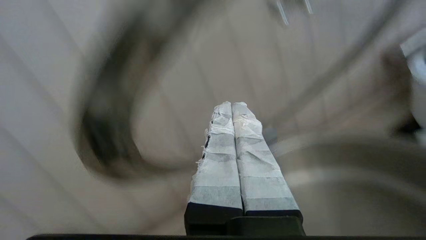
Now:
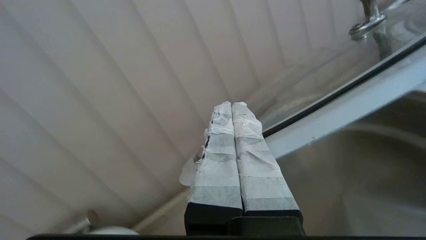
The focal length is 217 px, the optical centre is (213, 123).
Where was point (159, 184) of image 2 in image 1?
[142, 210]
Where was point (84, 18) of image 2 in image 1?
[70, 34]
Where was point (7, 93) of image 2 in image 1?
out of view
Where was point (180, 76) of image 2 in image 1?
[172, 100]
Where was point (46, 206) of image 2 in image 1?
[15, 225]
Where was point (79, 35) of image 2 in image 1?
[63, 52]
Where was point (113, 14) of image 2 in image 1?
[101, 32]
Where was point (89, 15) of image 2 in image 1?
[75, 32]
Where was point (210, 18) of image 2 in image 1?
[208, 42]
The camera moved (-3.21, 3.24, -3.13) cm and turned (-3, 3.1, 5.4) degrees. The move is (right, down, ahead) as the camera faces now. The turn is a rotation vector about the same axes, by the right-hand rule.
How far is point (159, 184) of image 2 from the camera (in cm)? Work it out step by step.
Match in image 1: (142, 210)
Lens distortion: small
Without the rotation = (142, 210) rotated by (3, -3.1, -5.4) degrees = (138, 205)
Disparity in x = 138 - 159 = -21 px
Pixels from centre = 138 - 213 = -75 px
Depth = (focal length × move right - pixels from centre × move ahead) / disparity = (217 × (-3.21) - (-75) × (-3.13)) / (-21) = (-696.57 - 234.75) / (-21) = -931.32 / (-21) = 44.3 cm
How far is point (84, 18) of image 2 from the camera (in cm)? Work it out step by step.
Match in image 1: (70, 34)
Lens distortion: small
Without the rotation = (70, 34) rotated by (3, -3.1, -5.4) degrees = (40, 32)
Disparity in x = 40 - 84 = -44 px
Pixels from centre = 40 - 213 = -173 px
Depth = (focal length × move right - pixels from centre × move ahead) / disparity = (217 × (-3.21) - (-173) × (-3.13)) / (-44) = (-696.57 - 541.49) / (-44) = -1238.06 / (-44) = 28.1 cm
